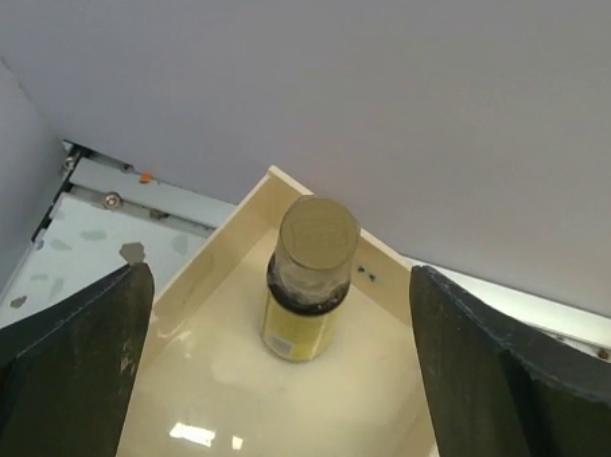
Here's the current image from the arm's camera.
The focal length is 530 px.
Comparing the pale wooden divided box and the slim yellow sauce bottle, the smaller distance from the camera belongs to the slim yellow sauce bottle.
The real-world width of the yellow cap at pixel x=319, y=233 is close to 1.1 inches.
